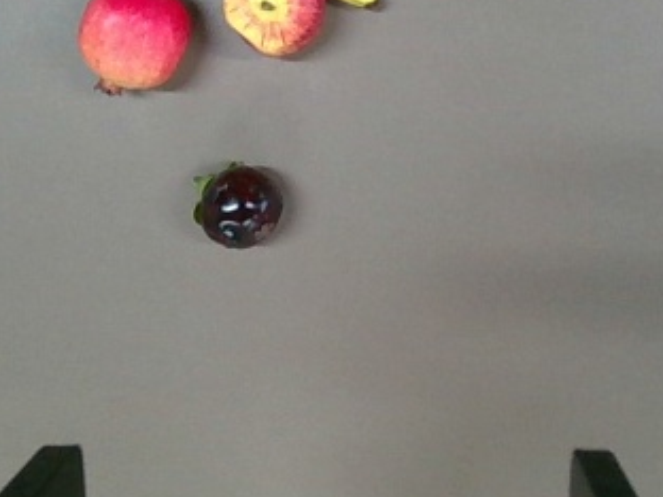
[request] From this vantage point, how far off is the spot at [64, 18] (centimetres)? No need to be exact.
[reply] 62 centimetres.
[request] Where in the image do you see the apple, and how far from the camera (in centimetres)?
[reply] [273, 3], 54 centimetres
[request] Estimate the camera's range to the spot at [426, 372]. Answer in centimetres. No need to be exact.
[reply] 66 centimetres.
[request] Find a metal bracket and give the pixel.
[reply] Can't see any metal bracket.
